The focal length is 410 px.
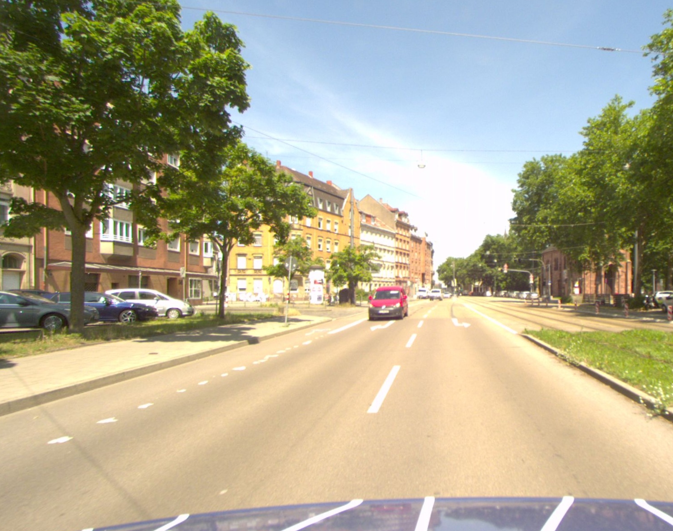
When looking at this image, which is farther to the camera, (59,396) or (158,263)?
(158,263)

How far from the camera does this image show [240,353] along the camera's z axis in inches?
486

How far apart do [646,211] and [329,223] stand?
168 ft

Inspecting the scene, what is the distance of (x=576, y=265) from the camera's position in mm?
54186

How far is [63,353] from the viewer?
11.4 meters

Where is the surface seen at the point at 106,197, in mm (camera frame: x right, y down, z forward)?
(-6237, -1878, 13750)

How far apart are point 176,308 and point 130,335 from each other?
295 inches

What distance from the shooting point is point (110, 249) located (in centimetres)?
3596

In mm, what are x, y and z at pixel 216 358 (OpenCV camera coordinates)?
(-2832, 2376, 11186)

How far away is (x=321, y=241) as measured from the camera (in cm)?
7052

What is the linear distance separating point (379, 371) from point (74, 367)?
20.5 ft

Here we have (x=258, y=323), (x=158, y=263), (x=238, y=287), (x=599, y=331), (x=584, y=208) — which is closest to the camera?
(x=599, y=331)

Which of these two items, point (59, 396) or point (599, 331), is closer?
point (59, 396)

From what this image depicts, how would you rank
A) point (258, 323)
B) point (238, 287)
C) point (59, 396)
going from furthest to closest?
1. point (238, 287)
2. point (258, 323)
3. point (59, 396)

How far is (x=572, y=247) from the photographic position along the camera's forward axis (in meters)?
44.7

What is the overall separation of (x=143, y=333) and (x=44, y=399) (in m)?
8.35

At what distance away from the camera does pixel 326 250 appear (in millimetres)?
71073

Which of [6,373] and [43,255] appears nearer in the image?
[6,373]

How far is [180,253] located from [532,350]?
41.0 metres

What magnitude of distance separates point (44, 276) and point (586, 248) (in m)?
49.4

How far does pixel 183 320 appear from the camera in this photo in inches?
847

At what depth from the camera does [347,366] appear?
909cm

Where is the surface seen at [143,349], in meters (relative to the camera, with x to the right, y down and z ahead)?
(-4.83, 2.26, 12.15)
